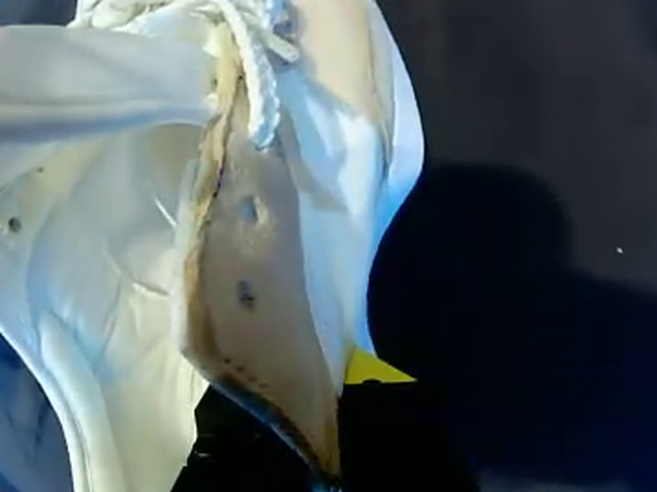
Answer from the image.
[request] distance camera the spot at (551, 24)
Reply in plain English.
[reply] Its depth is about 5.6 in.
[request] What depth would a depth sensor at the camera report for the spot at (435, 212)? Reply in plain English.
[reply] About 6.3 in from the camera.
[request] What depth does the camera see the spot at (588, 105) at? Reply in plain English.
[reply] Depth: 5.5 in.
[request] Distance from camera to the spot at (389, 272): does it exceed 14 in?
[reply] nope
